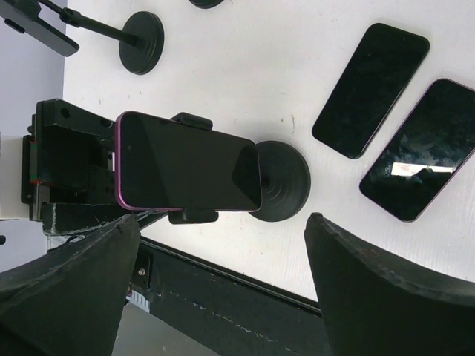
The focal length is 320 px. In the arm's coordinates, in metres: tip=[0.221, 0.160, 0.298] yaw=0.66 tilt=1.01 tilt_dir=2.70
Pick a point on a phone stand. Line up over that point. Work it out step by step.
Phone stand: at (188, 215)
Going straight down, the gripper lands at: (365, 191)
Gap right in the image ≈ -0.097 m
Gap up in the image ≈ -0.014 m
Image right, in the arm's axes = (cos(yaw), sin(yaw)) = (cos(0.66), sin(0.66)) = (0.790, 0.613)
Image up, in the arm's axes = (-sin(yaw), cos(yaw)) = (-0.613, 0.790)
Move = gap right × image right + gap up × image up = -0.097 × (0.790, 0.613) + (-0.014) × (-0.613, 0.790) = (-0.068, -0.071) m
Goal = tip + move = (0.221, 0.160) + (-0.068, -0.071) = (0.153, 0.089) m
Length of the move = √((-0.068)² + (-0.071)²) = 0.098 m
Lined up already (within 0.02 m)? 0.098 ≥ 0.02, so no
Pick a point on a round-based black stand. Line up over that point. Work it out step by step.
Round-based black stand: at (284, 168)
Going straight down, the gripper lands at: (365, 191)
Gap right in the image ≈ -0.101 m
Gap up in the image ≈ 0.028 m
Image right, in the arm's axes = (cos(yaw), sin(yaw)) = (cos(0.66), sin(0.66)) = (0.790, 0.613)
Image up, in the arm's axes = (-sin(yaw), cos(yaw)) = (-0.613, 0.790)
Move = gap right × image right + gap up × image up = -0.101 × (0.790, 0.613) + 0.028 × (-0.613, 0.790) = (-0.097, -0.040) m
Goal = tip + move = (0.221, 0.160) + (-0.097, -0.040) = (0.124, 0.120) m
Length of the move = √((-0.097)² + (-0.040)²) = 0.105 m
Lined up already (within 0.02 m)? 0.105 ≥ 0.02, so no
